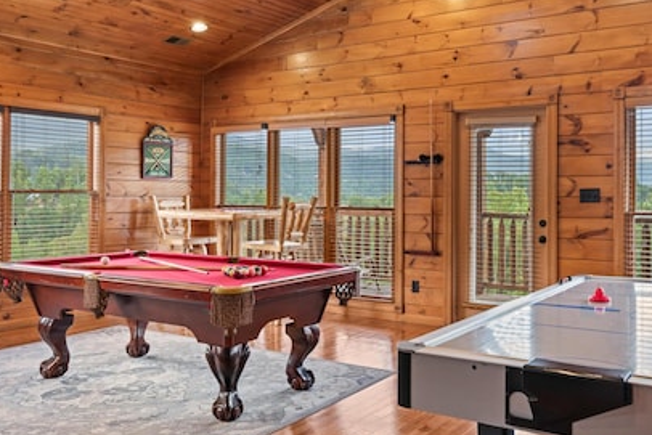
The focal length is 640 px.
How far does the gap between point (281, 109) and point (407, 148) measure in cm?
160

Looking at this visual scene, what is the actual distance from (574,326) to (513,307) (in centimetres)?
34

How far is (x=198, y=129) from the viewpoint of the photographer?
25.3 ft

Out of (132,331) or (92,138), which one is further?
(92,138)

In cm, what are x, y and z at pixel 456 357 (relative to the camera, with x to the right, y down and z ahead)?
(33, 36, 162)

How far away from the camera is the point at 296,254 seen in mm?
6758

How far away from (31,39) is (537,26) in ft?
14.8

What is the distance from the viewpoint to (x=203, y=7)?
6139 millimetres

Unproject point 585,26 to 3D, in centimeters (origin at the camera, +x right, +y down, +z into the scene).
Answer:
(209, -154, 497)

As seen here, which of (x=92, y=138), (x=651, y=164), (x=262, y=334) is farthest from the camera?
(x=92, y=138)

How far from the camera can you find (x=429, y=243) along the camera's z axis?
19.5 feet

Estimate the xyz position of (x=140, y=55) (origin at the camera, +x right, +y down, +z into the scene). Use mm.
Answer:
(-1893, -1676, 6877)

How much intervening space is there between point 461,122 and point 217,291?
133 inches

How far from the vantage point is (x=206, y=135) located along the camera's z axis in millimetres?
7693

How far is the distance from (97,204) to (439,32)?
3.81m

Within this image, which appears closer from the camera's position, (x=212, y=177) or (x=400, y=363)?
(x=400, y=363)

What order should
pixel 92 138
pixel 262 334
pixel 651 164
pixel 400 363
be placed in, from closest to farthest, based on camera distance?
1. pixel 400 363
2. pixel 651 164
3. pixel 262 334
4. pixel 92 138

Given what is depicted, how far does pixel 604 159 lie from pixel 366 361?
2.45 meters

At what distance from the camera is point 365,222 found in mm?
6475

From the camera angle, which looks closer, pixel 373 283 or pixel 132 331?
pixel 132 331

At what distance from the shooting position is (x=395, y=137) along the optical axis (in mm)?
6136

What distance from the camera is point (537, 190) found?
5.37 meters

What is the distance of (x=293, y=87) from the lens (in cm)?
683
